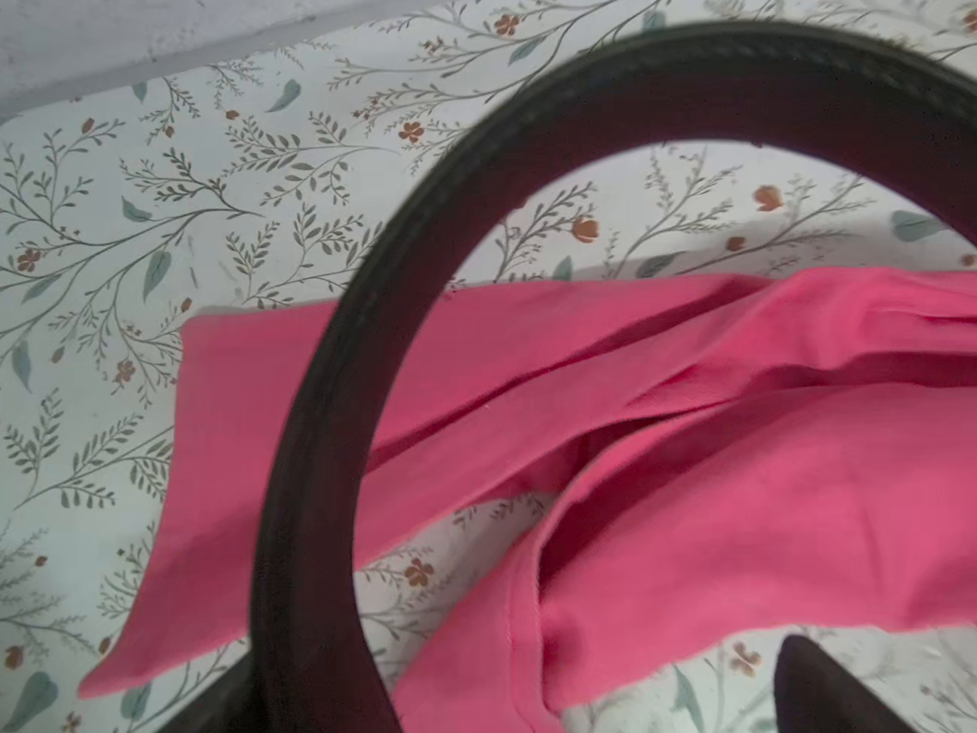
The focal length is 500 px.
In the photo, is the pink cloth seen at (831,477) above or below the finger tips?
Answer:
above
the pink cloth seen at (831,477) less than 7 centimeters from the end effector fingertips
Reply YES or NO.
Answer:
NO
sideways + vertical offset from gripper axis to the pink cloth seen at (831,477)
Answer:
11.5 centimeters right and 3.6 centimeters down
